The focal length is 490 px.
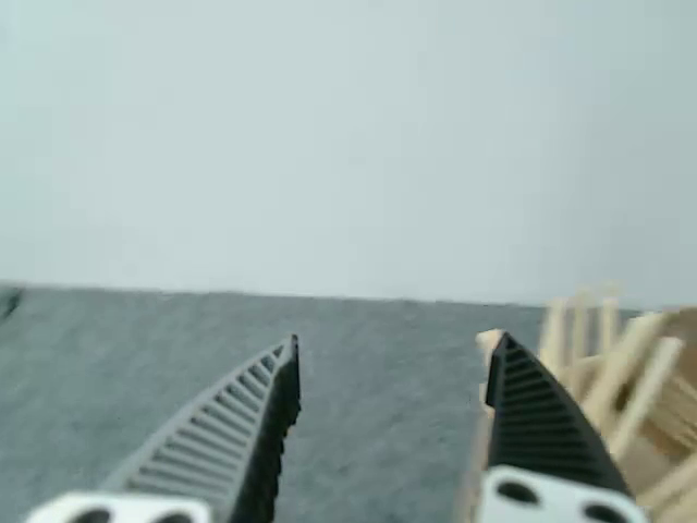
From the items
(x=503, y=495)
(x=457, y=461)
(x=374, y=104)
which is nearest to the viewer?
(x=503, y=495)

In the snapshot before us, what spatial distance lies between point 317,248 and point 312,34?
0.213m

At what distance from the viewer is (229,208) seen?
1.712ft

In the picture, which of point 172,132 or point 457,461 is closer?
point 457,461

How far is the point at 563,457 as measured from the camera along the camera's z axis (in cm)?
8.3

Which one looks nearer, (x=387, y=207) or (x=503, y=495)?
(x=503, y=495)

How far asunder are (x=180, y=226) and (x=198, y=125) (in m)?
0.110

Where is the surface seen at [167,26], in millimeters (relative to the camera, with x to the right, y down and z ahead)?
(-148, -199, 432)

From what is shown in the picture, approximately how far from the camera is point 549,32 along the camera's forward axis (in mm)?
417

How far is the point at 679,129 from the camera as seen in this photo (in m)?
0.447

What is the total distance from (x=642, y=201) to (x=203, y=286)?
1.494 ft

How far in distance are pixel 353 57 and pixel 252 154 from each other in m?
0.136

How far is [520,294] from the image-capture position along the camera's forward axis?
55.2cm

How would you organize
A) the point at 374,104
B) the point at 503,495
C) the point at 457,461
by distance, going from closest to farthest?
the point at 503,495 → the point at 457,461 → the point at 374,104

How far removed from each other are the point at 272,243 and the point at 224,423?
1.467 ft

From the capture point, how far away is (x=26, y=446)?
293mm

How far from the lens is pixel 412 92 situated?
0.452 metres

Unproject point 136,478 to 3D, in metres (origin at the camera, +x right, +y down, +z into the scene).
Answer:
(-0.032, 0.036, 0.080)

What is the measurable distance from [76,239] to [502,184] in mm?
442

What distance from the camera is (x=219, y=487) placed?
79mm

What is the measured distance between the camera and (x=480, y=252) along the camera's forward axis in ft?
1.741

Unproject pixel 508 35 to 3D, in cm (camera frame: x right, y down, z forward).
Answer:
(14.4, -18.7, 42.1)

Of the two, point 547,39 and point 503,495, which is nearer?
point 503,495
